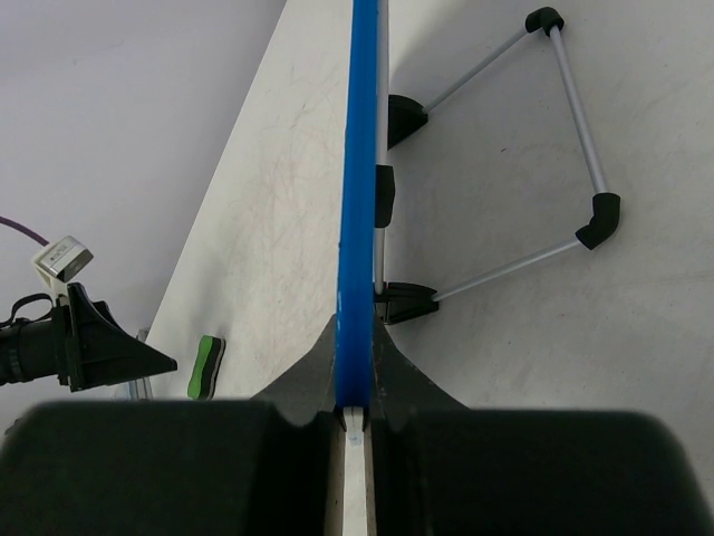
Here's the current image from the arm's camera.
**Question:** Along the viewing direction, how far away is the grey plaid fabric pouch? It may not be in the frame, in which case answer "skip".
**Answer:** skip

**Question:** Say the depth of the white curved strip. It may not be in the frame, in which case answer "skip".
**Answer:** skip

